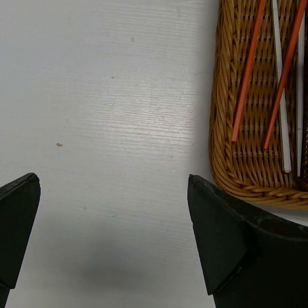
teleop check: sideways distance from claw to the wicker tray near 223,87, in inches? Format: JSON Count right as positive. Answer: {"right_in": 3.9}
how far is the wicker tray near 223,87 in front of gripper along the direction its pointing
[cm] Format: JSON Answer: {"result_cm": 11.9}
